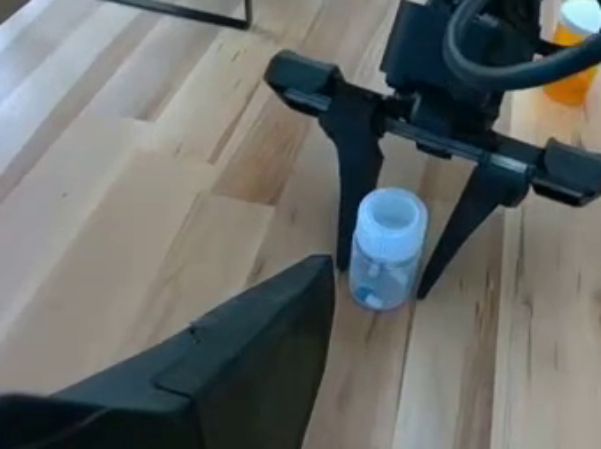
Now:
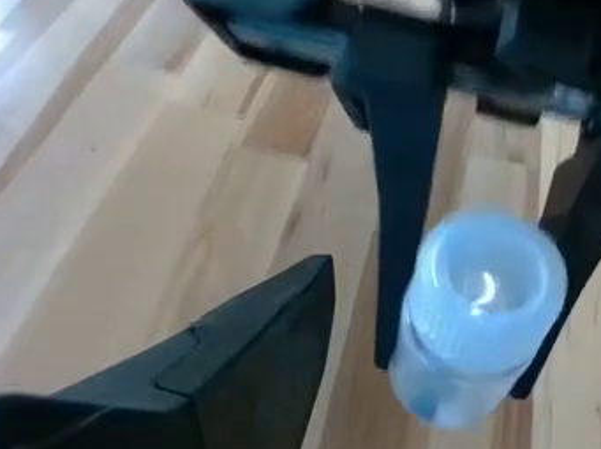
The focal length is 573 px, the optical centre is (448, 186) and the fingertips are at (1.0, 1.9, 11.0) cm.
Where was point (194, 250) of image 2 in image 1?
[162, 290]
